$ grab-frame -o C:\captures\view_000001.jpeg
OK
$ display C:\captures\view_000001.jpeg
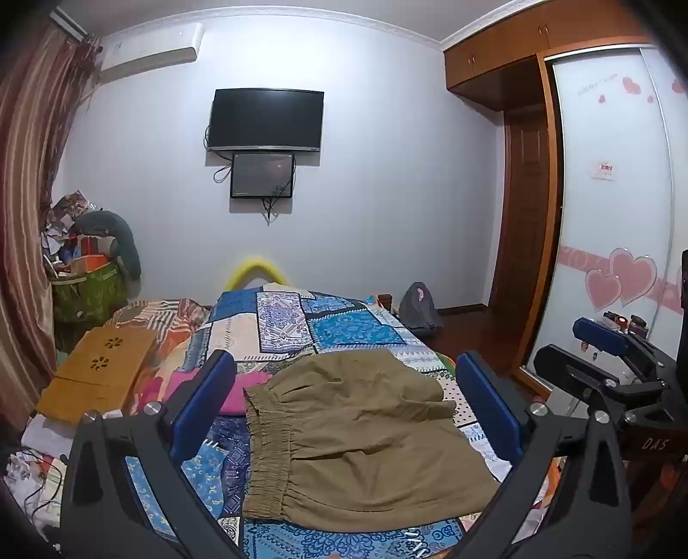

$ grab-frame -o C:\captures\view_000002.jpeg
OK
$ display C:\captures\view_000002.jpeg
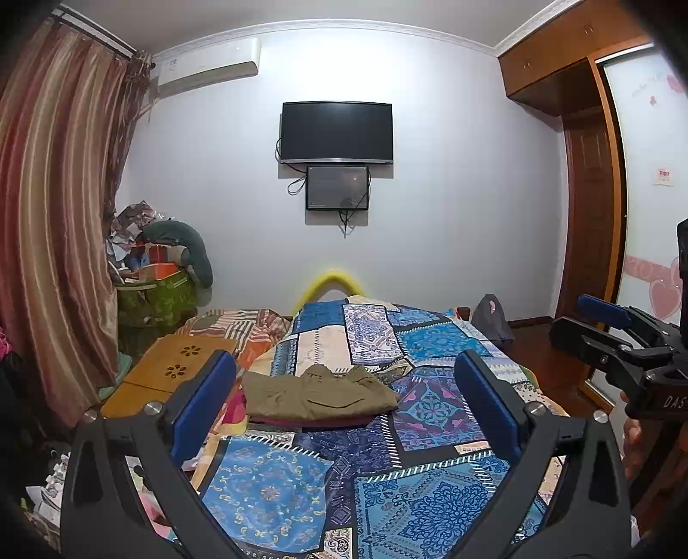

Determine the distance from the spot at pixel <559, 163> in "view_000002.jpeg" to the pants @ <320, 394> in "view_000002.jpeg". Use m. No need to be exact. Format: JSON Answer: {"estimate_m": 2.7}
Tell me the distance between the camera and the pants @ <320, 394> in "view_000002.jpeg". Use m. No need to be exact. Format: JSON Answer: {"estimate_m": 0.5}
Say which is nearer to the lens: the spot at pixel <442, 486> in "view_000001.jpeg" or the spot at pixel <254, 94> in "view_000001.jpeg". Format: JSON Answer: {"estimate": "spot at pixel <442, 486> in \"view_000001.jpeg\""}
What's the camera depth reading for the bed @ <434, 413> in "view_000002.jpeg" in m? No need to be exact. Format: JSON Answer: {"estimate_m": 0.5}
